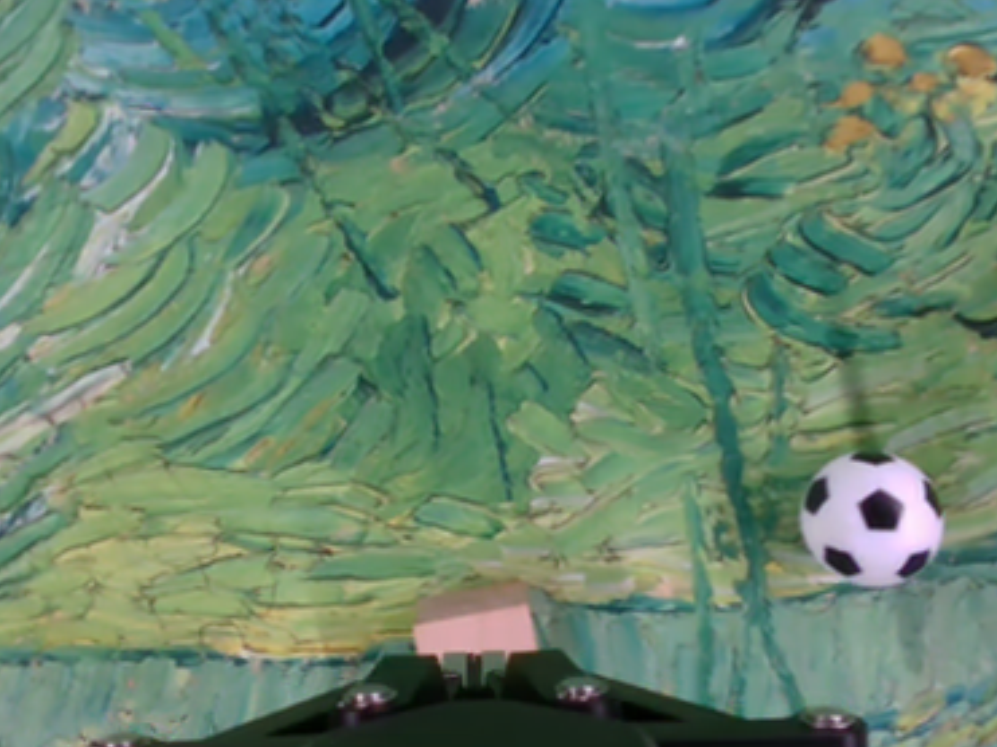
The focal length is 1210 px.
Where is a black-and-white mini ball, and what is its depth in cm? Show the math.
Position in the image: (869, 506)
Endpoints: (802, 521), (941, 521)
Size in pixels = 941 - 802 = 139 px
Real size ≈ 3.4 cm
Distance from the camera = focal length * real size / size in pixels = 1210 * 3.4 / 139 = 29.6 cm
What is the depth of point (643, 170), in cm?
33.7
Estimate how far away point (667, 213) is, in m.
0.337
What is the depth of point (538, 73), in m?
0.335
